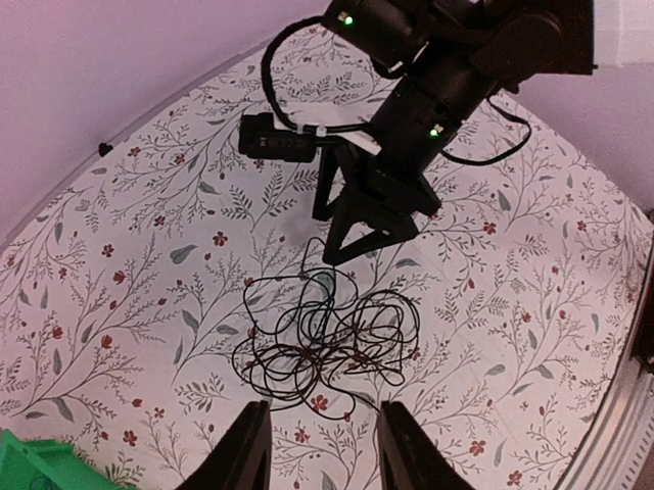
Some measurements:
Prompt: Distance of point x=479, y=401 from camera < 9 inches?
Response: nope

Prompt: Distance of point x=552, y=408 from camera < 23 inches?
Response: yep

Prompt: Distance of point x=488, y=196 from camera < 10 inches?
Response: nope

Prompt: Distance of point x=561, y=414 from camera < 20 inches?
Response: yep

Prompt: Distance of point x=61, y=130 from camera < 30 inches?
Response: yep

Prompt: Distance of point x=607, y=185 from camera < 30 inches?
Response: yep

